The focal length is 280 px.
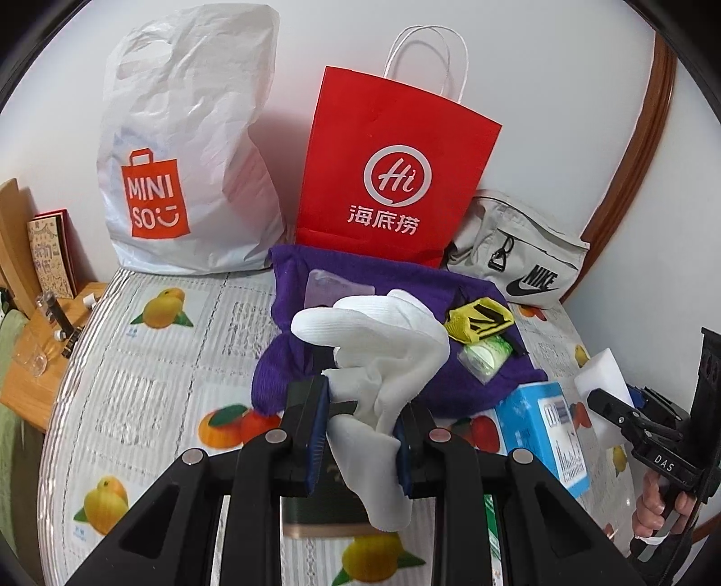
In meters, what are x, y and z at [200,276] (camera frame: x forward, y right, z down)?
(0.326, -0.207, -0.049)

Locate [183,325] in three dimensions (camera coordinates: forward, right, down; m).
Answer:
(0.273, -0.198, 0.014)

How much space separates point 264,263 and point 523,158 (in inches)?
19.98

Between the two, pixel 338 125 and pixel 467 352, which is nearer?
pixel 338 125

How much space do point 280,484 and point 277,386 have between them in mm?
163

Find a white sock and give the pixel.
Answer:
(388, 356)

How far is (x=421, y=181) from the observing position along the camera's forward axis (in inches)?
12.42

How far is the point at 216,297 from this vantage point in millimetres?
311

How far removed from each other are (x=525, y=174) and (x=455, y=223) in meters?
0.257

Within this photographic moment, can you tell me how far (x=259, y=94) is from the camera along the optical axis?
0.189 m

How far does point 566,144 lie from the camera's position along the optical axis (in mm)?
369

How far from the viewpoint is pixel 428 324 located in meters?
0.136

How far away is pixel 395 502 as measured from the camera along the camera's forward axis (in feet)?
0.290

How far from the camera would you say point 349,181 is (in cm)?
31.4

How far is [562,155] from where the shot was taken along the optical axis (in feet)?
1.281

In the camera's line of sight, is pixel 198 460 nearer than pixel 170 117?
Yes

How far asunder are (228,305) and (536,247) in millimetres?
489
